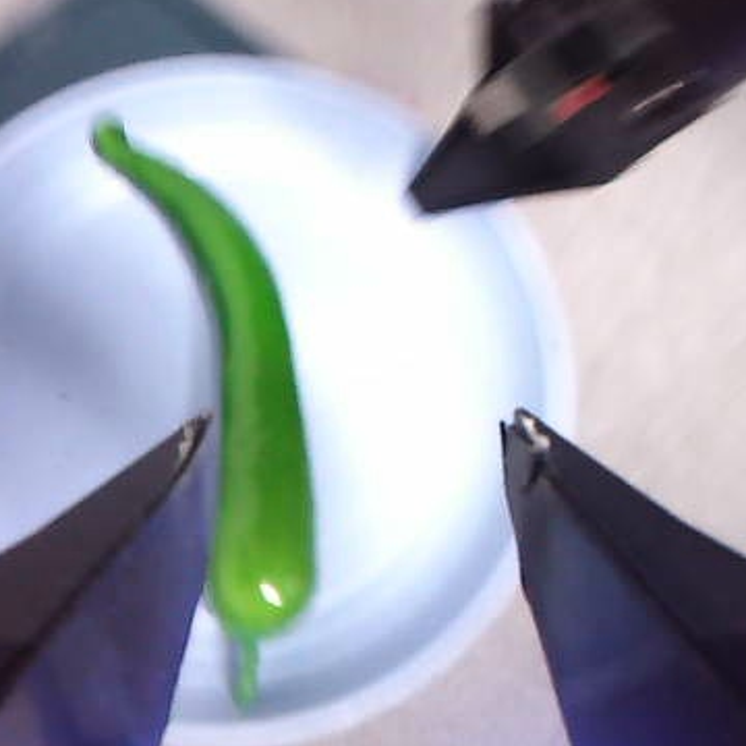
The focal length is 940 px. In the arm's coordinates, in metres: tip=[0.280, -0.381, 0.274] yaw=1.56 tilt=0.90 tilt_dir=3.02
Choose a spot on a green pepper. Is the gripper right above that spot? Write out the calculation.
Green pepper: pixel (262, 554)
Going straight down, the gripper lands at: (295, 619)
Error right in the picture ≈ -0.010 m
Error up in the picture ≈ 0.016 m
Picture right, in the arm's axes = (cos(yaw), sin(yaw)) = (cos(1.56), sin(1.56)) = (0.011, 1.000)
Picture up, in the arm's axes = (-sin(yaw), cos(yaw)) = (-1.000, 0.011)
Move = error right * picture right + error up * picture up = -0.010 * (0.011, 1.000) + 0.016 * (-1.000, 0.011) = (-0.016, -0.010) m
Goal = tip + move = (0.280, -0.381) + (-0.016, -0.010) = (0.264, -0.391) m
Distance to move = sqrt((-0.016)^2 + (-0.010)^2) = 0.019 m
Lined up (within 0.02 m)? 0.019 < 0.02, so yes
